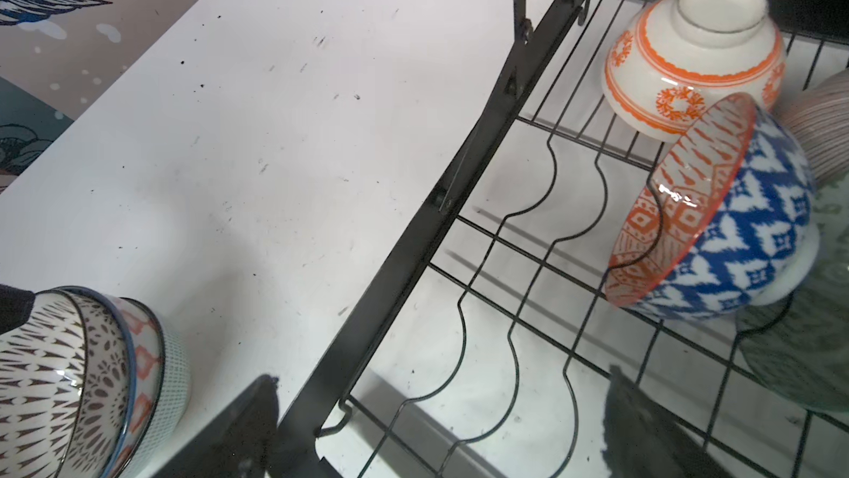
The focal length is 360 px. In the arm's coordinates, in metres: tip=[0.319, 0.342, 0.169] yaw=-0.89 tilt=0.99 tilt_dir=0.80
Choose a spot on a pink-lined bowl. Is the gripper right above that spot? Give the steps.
Pink-lined bowl: at (834, 119)
Where the gripper would land: (483, 398)
Gap right in the image ~ 0.207 m
Gap up in the image ~ 0.123 m
Image right, in the arm's axes = (cos(yaw), sin(yaw)) = (cos(-0.89), sin(-0.89)) = (0.629, -0.777)
Image up, in the arm's axes = (-sin(yaw), cos(yaw)) = (0.777, 0.629)
Move = gap right * image right + gap up * image up = 0.207 * (0.629, -0.777) + 0.123 * (0.777, 0.629) = (0.226, -0.083) m
Goal = tip + move = (0.319, 0.342) + (0.226, -0.083) = (0.545, 0.259) m
Distance to move = sqrt(0.226**2 + (-0.083)**2) = 0.241 m
Lined up (within 0.02 m)? 0.241 >= 0.02, so no
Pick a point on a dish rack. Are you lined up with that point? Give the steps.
Dish rack: at (411, 259)
Where the gripper would land: (483, 398)
Gap right in the image ~ -0.037 m
Gap up in the image ~ 0.071 m
Image right, in the arm's axes = (cos(yaw), sin(yaw)) = (cos(-0.89), sin(-0.89)) = (0.629, -0.777)
Image up, in the arm's axes = (-sin(yaw), cos(yaw)) = (0.777, 0.629)
Move = gap right * image right + gap up * image up = -0.037 * (0.629, -0.777) + 0.071 * (0.777, 0.629) = (0.032, 0.073) m
Goal = tip + move = (0.319, 0.342) + (0.032, 0.073) = (0.351, 0.415) m
Distance to move = sqrt(0.032**2 + 0.073**2) = 0.080 m
Lined up (within 0.02 m)? 0.080 >= 0.02, so no
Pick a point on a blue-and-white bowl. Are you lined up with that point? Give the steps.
Blue-and-white bowl: at (738, 226)
Where the gripper would land: (483, 398)
Gap right in the image ~ 0.110 m
Gap up in the image ~ 0.051 m
Image right, in the arm's axes = (cos(yaw), sin(yaw)) = (cos(-0.89), sin(-0.89)) = (0.629, -0.777)
Image up, in the arm's axes = (-sin(yaw), cos(yaw)) = (0.777, 0.629)
Move = gap right * image right + gap up * image up = 0.110 * (0.629, -0.777) + 0.051 * (0.777, 0.629) = (0.109, -0.053) m
Goal = tip + move = (0.319, 0.342) + (0.109, -0.053) = (0.428, 0.289) m
Distance to move = sqrt(0.109**2 + (-0.053)**2) = 0.121 m
Lined up (within 0.02 m)? 0.121 >= 0.02, so no
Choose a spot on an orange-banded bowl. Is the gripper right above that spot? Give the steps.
Orange-banded bowl: at (694, 57)
Where the gripper would land: (483, 398)
Gap right in the image ~ 0.145 m
Gap up in the image ~ 0.167 m
Image right, in the arm's axes = (cos(yaw), sin(yaw)) = (cos(-0.89), sin(-0.89)) = (0.629, -0.777)
Image up, in the arm's axes = (-sin(yaw), cos(yaw)) = (0.777, 0.629)
Move = gap right * image right + gap up * image up = 0.145 * (0.629, -0.777) + 0.167 * (0.777, 0.629) = (0.221, -0.008) m
Goal = tip + move = (0.319, 0.342) + (0.221, -0.008) = (0.540, 0.334) m
Distance to move = sqrt(0.221**2 + (-0.008)**2) = 0.221 m
Lined up (within 0.02 m)? 0.221 >= 0.02, so no
